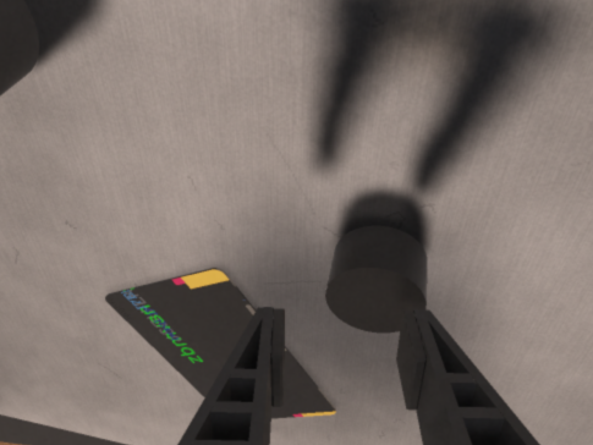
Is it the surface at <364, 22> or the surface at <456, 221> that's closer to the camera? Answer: the surface at <364, 22>
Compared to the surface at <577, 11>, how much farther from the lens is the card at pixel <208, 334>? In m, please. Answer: 0.094 meters
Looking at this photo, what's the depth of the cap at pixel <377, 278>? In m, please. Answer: 0.130 meters
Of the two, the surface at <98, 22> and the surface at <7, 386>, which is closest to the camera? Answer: the surface at <98, 22>
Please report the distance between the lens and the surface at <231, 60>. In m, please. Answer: 0.115 meters
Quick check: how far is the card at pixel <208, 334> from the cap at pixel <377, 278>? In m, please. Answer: 0.083 meters
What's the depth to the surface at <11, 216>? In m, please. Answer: 0.169 meters
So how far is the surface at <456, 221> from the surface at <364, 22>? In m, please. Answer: 0.056 meters
